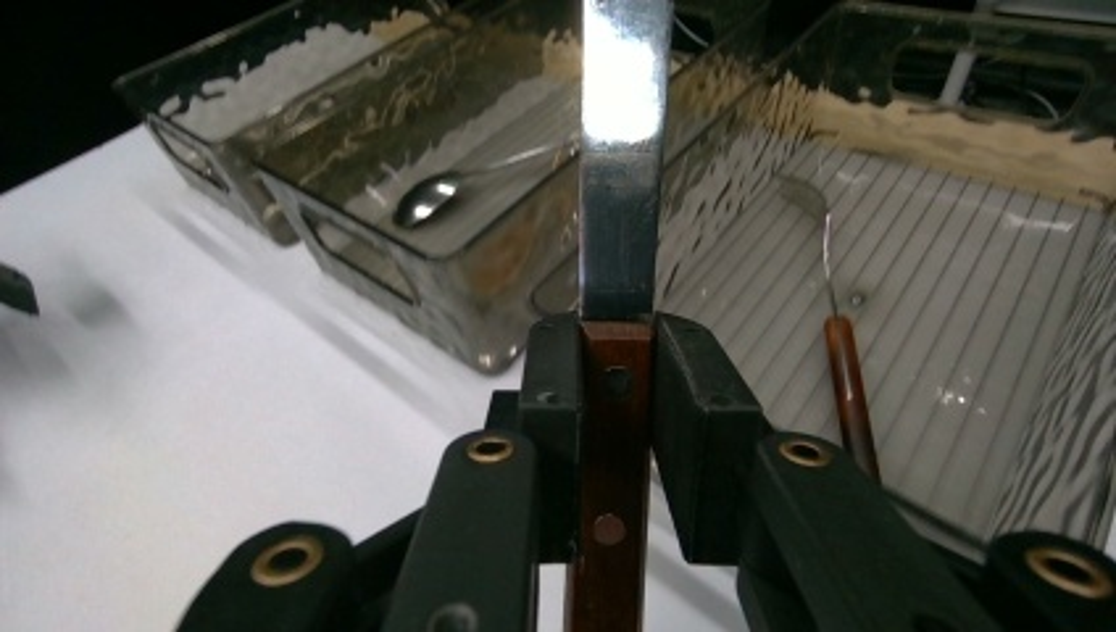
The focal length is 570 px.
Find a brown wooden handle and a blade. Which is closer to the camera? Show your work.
Brown wooden handle: pixel (859, 441), depth ≈ 20.8 cm
Blade: pixel (625, 80), depth ≈ 8.5 cm
Comparison: 8.5 < 20.8
Closer to the camera: blade
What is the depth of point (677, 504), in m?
0.08
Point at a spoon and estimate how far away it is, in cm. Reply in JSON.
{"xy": [432, 193], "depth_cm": 35.5}
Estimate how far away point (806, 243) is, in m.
0.29
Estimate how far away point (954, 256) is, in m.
0.27
